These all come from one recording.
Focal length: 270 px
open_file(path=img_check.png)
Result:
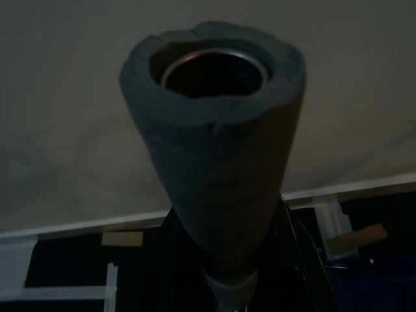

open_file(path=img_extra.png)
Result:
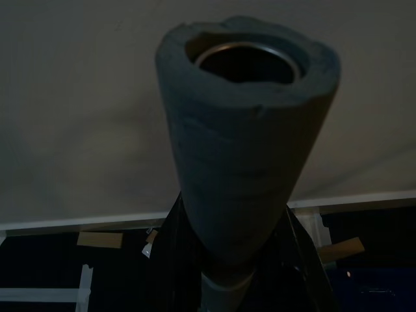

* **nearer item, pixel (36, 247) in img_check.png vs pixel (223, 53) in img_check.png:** pixel (223, 53) in img_check.png
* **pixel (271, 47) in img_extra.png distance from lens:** 63 mm
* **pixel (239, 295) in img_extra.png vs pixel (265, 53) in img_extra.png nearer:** pixel (265, 53) in img_extra.png
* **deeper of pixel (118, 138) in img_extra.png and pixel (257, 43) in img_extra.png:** pixel (118, 138) in img_extra.png
